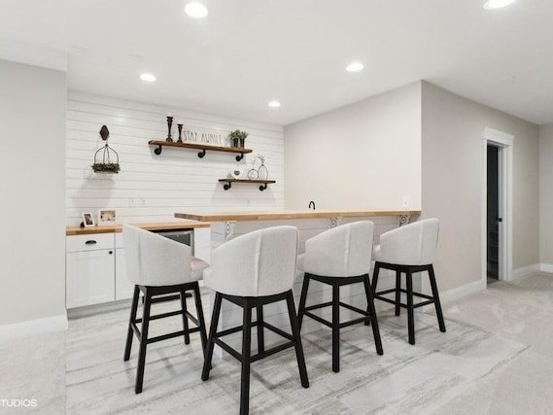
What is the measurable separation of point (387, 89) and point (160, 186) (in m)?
3.05

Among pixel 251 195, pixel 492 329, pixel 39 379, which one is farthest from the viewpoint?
pixel 251 195

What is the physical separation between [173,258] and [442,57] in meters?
2.88

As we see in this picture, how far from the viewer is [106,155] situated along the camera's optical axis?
3.88 meters

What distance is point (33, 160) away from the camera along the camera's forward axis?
2.79m

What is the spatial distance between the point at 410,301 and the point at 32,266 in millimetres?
3276

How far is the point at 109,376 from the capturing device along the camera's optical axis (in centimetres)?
217

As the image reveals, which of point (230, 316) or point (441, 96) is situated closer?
point (230, 316)

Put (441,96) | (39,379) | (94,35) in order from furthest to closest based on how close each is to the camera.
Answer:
(441,96), (94,35), (39,379)

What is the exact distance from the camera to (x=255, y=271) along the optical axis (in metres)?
1.82

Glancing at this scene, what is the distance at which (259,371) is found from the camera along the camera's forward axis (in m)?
2.24

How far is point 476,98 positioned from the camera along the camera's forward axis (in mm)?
4098

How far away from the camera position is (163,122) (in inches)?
170

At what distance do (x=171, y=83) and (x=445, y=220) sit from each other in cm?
345

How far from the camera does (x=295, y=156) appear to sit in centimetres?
524

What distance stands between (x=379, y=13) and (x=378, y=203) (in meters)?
2.16

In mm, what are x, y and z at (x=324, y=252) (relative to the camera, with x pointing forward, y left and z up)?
(2323, -335, -318)

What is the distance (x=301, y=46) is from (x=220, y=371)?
2.62 metres

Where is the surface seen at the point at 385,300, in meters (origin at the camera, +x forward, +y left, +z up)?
(2.86, -0.94, -0.81)

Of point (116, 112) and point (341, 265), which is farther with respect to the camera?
point (116, 112)

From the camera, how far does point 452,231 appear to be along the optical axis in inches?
154

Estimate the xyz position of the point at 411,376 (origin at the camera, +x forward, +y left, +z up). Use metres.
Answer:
(2.21, -0.90, -1.13)
